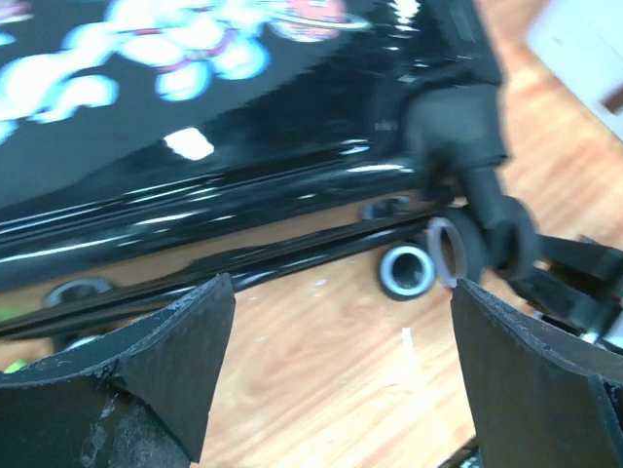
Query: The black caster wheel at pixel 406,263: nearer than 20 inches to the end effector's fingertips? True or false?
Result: true
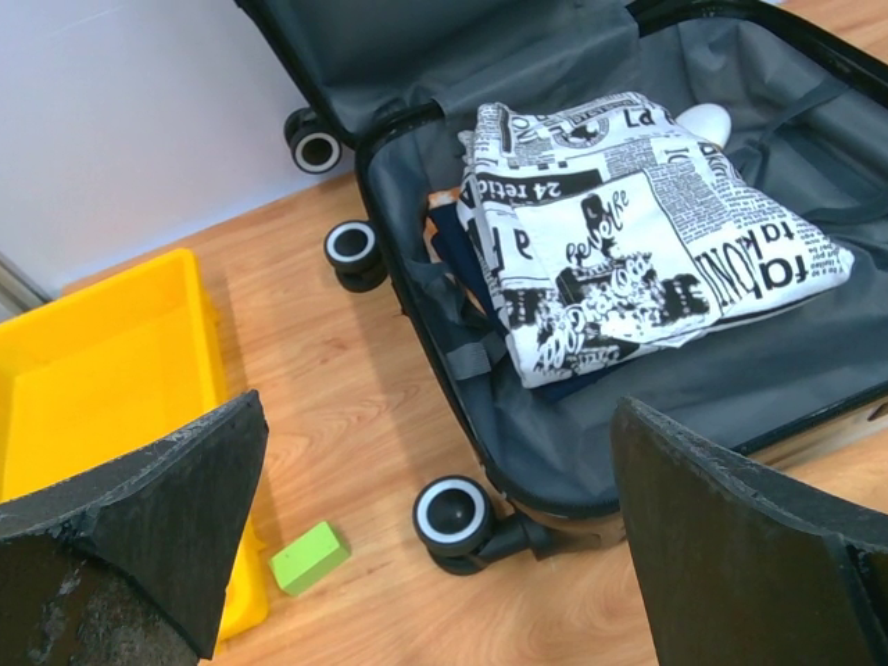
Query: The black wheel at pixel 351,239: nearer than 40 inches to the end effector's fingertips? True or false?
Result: true
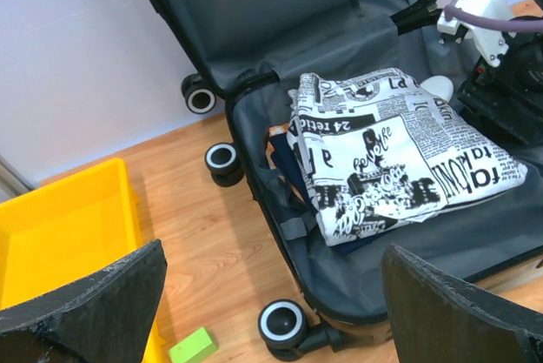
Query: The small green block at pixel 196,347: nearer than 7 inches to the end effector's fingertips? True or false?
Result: false
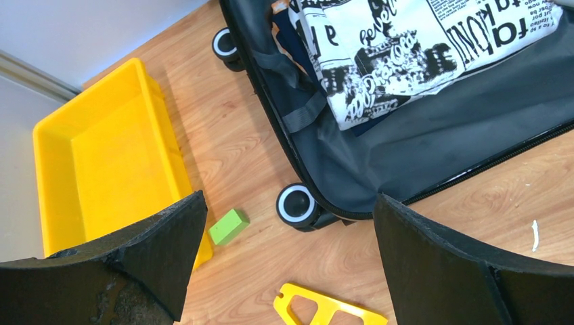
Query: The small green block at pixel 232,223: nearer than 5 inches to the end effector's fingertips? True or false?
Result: false
